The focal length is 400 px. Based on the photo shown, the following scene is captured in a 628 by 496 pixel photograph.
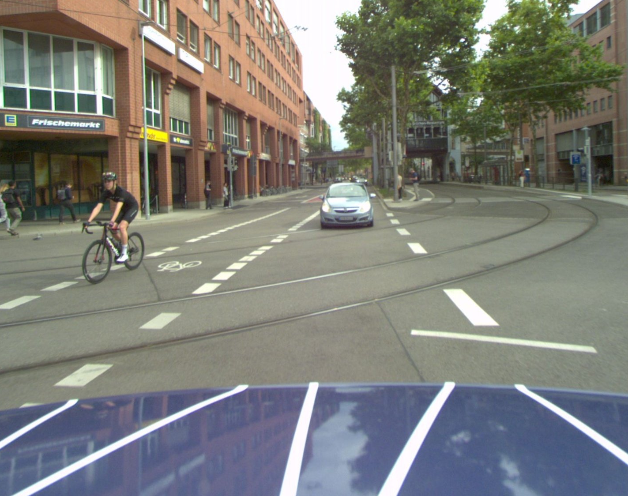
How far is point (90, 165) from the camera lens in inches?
811

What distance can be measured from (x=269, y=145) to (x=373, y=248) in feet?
120

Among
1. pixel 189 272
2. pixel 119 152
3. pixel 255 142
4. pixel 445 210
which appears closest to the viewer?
pixel 189 272

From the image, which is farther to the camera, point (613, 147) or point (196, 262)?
point (613, 147)

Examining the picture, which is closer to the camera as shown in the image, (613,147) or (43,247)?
(43,247)

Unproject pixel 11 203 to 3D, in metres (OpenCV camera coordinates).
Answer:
(-9.65, -1.47, 12.75)

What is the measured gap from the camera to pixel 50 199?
18178 mm

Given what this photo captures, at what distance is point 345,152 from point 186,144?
54.4 meters

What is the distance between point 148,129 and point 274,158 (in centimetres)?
2601

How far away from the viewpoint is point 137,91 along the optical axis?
55.0ft

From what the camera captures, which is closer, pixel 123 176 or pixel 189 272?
pixel 189 272

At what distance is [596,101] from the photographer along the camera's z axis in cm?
4374

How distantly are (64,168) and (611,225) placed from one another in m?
22.4

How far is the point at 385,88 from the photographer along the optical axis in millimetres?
31979

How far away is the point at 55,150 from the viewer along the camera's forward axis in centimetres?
1728

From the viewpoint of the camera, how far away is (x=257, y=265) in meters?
8.08

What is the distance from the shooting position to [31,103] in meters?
14.3

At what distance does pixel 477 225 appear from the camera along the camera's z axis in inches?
527

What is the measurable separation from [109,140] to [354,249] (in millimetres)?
12850

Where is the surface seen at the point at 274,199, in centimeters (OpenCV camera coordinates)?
(-349, -430, 3488)

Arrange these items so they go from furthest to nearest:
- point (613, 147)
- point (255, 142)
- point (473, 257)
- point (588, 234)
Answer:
point (613, 147), point (255, 142), point (588, 234), point (473, 257)

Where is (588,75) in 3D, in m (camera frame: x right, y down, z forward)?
(19.65, -12.33, 27.13)

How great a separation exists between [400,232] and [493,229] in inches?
113
